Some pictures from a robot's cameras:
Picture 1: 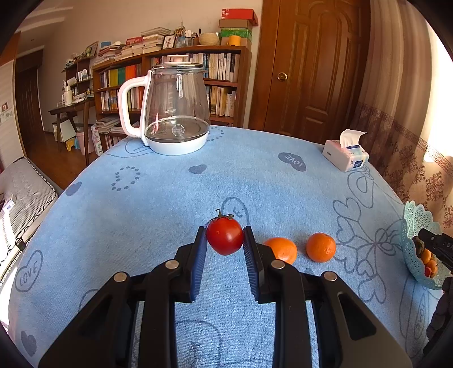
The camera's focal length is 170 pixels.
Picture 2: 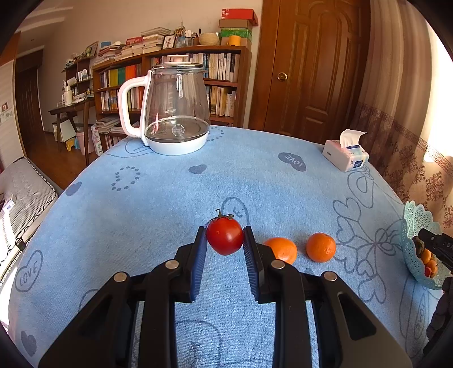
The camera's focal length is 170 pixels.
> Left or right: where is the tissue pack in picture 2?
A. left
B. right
B.
